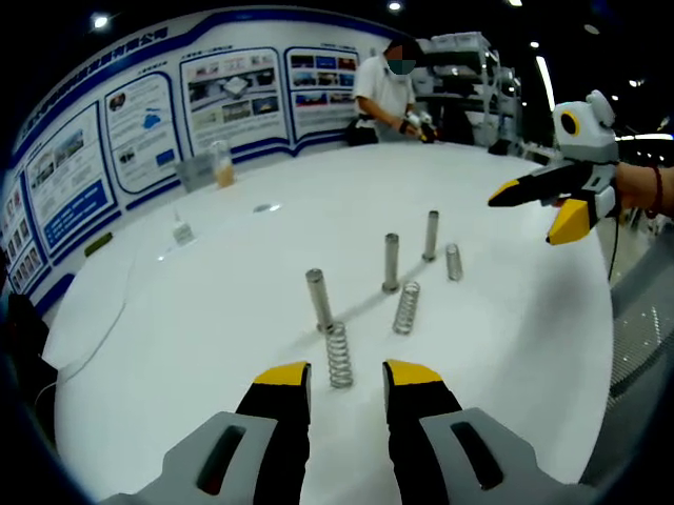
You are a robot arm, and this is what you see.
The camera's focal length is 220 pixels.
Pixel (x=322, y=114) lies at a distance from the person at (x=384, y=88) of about 1.157 m.
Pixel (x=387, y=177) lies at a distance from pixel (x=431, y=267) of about 0.384 m.
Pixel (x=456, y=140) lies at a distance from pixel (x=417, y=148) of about 1.335 m.
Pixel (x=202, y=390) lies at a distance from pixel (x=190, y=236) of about 0.311 m.
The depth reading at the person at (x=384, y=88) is 1.142 m.
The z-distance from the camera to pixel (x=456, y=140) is 1.876 m.
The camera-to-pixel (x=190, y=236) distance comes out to 0.343 m.
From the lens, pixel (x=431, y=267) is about 0.231 m away.
